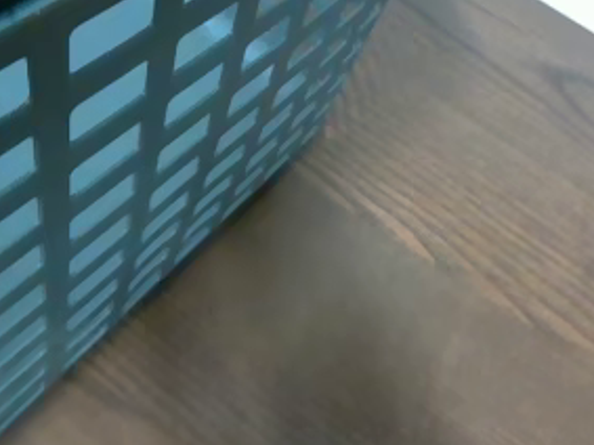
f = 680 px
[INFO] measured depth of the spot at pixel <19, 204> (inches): 7
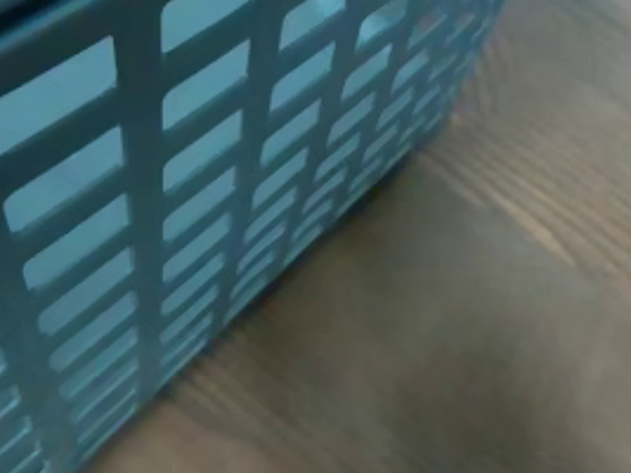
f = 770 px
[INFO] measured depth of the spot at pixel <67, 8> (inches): 5
